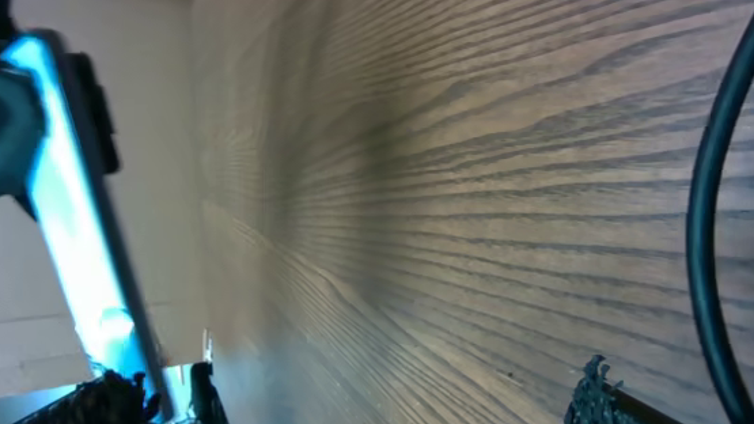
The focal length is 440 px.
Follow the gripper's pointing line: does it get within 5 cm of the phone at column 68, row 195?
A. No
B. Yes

A. No

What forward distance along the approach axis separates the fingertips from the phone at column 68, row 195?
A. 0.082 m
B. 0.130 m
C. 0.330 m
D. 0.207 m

A. 0.082 m

